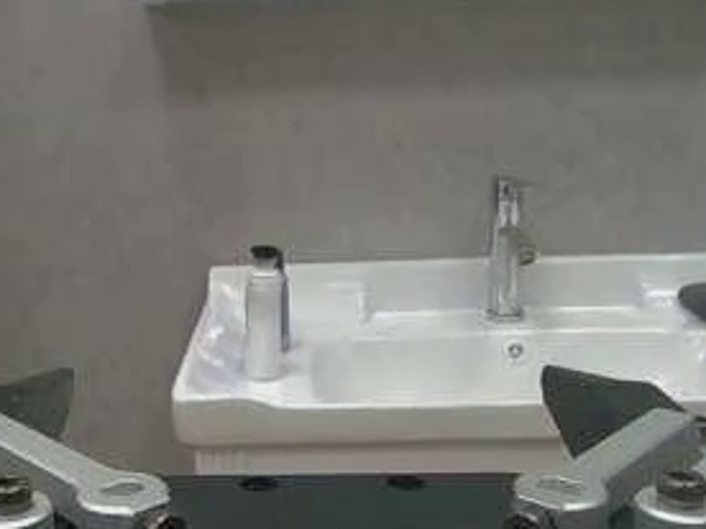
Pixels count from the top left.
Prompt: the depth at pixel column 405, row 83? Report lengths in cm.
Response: 133.3 cm

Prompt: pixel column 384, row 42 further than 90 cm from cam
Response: yes

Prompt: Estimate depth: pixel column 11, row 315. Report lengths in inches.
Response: 54.0 in

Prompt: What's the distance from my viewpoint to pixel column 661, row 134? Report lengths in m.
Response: 1.367 m

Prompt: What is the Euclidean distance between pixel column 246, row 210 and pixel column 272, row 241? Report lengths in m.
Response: 0.054 m

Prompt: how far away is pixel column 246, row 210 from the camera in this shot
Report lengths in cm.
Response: 136.0 cm

